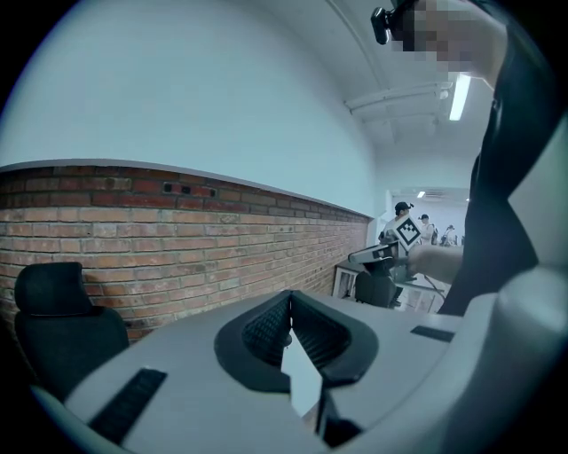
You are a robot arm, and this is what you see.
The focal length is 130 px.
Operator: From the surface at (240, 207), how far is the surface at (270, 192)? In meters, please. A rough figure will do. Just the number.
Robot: 0.22
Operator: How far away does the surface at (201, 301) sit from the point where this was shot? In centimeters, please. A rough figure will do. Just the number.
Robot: 55
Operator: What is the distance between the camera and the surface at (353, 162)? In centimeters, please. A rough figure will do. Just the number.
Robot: 145
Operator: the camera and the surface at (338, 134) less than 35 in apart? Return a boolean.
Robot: False
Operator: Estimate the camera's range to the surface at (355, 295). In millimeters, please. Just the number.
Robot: 1352
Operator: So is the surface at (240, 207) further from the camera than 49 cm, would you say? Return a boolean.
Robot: True
